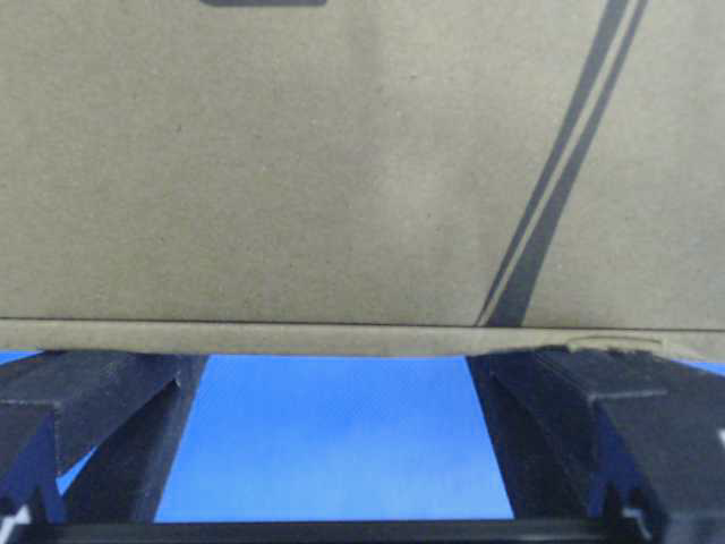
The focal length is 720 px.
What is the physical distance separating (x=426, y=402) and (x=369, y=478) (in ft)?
0.092

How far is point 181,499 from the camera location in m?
0.212

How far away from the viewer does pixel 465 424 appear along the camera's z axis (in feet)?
0.673

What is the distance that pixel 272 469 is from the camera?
0.687ft

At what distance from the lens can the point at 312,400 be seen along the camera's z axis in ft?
0.674

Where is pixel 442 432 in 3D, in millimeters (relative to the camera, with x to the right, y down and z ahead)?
(26, 47, 206)

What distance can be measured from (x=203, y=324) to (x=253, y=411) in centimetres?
9.9

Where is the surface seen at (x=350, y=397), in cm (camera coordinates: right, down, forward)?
(0.0, 3.7, 20.5)

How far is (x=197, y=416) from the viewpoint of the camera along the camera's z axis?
0.207m

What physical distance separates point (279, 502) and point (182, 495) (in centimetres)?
2.9

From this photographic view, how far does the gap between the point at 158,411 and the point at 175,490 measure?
90mm

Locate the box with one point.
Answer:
(282,160)

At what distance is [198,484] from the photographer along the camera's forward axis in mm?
211

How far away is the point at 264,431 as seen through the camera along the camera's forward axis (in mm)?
208

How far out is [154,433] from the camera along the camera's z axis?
0.127 m
